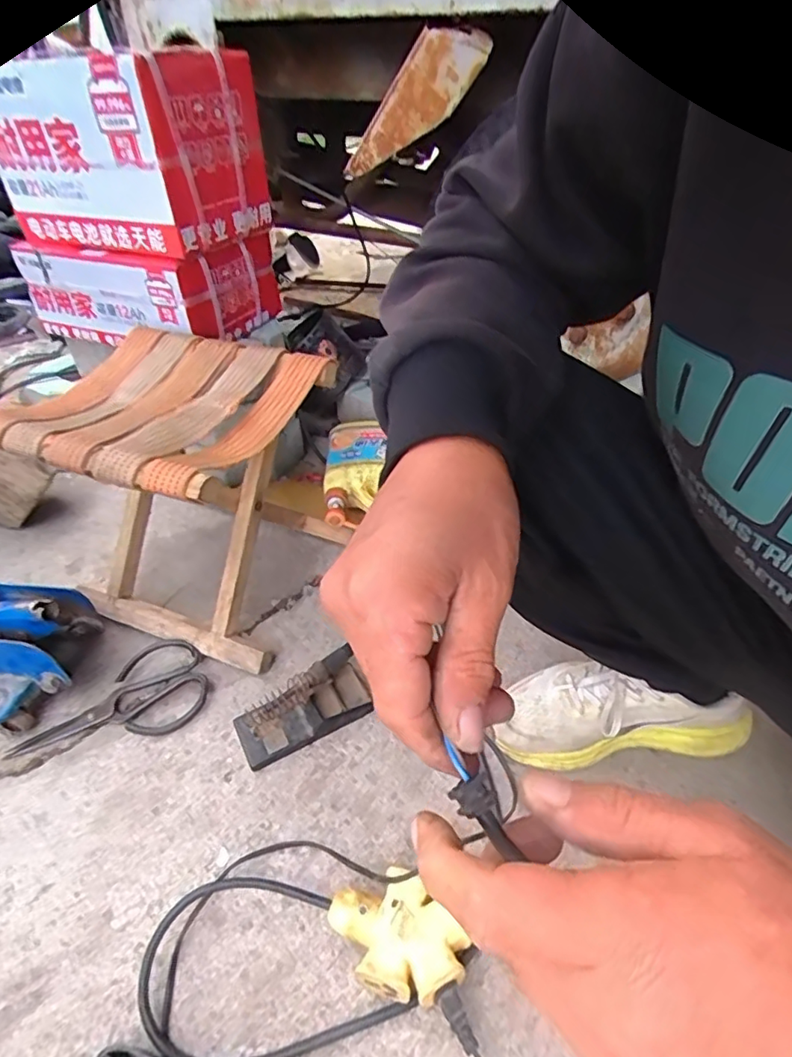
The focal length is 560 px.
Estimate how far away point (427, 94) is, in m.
0.748
